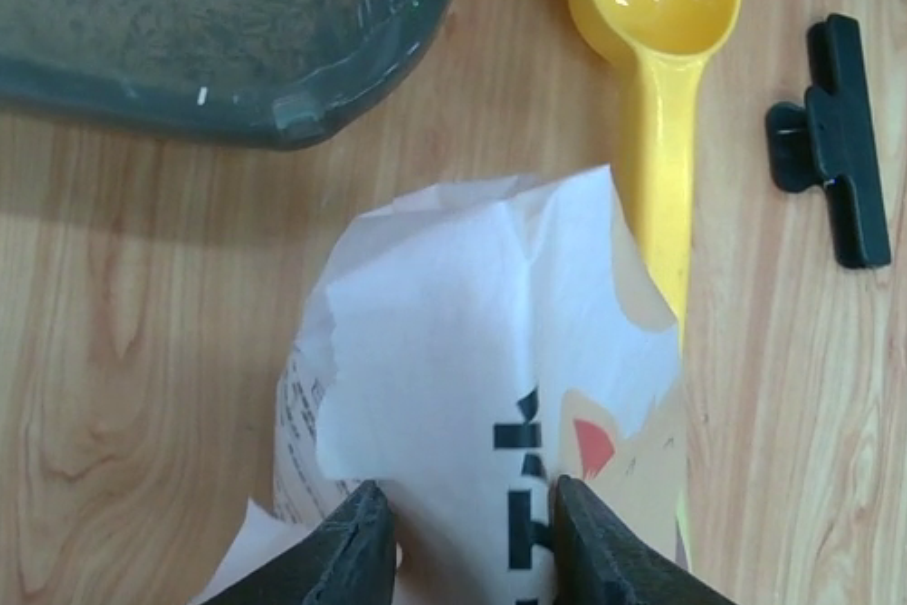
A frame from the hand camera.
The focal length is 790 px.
Fingertips: closer than 400 mm to the yellow scoop at column 656, row 4? Write 1 for yes and 0 for no.
1
